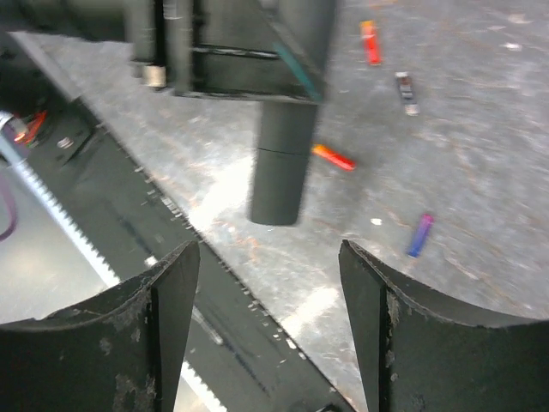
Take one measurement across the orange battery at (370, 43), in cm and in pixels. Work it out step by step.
Physical size ≈ 4.3 cm
Opposite edges: (366, 20), (375, 64)
Apparent size = sqrt((375 - 366)^2 + (64 - 20)^2) = 45 px
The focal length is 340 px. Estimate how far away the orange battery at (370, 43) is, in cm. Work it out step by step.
Distance = focal length * physical size / apparent size = 340 * 4.3 / 45 = 32.5 cm
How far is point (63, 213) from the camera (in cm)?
41.6
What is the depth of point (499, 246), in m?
0.313
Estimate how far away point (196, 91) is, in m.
0.176
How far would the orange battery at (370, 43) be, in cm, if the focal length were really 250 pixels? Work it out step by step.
Distance = focal length * physical size / apparent size = 250 * 4.3 / 45 = 23.9 cm
